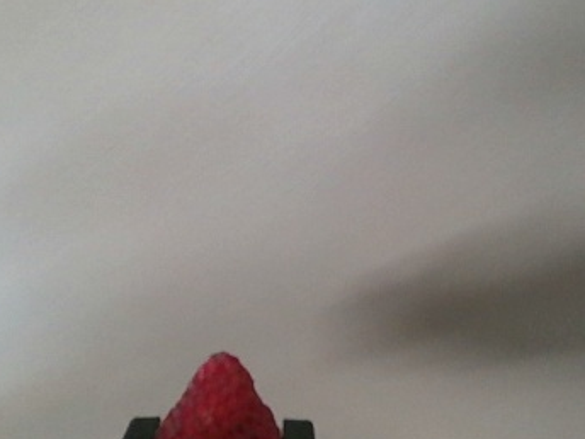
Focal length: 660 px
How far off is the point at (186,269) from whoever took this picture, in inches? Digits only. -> 9.5
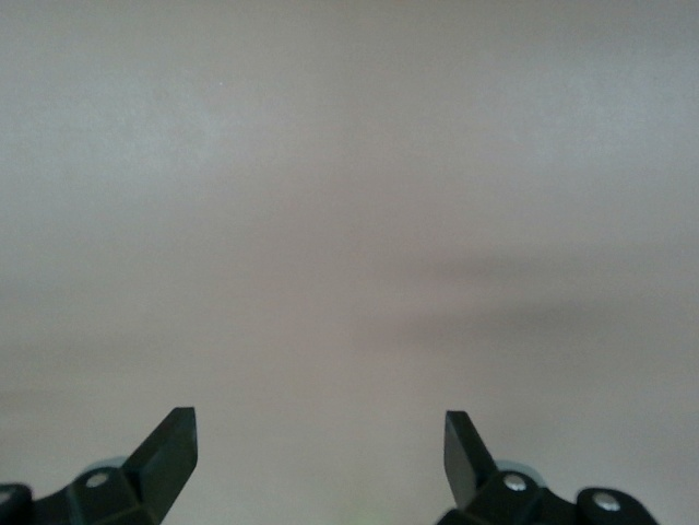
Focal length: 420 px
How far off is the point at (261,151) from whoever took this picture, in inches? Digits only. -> 20.5
